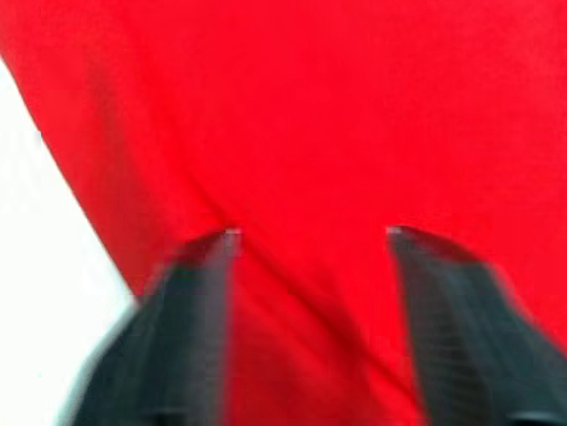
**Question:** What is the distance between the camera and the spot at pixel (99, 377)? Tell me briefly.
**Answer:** From the viewpoint of this photo, the spot at pixel (99, 377) is 0.07 m away.

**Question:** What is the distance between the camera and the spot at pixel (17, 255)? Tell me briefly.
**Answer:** From the viewpoint of this photo, the spot at pixel (17, 255) is 0.17 m away.

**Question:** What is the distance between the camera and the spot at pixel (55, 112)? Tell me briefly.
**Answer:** From the viewpoint of this photo, the spot at pixel (55, 112) is 0.19 m away.

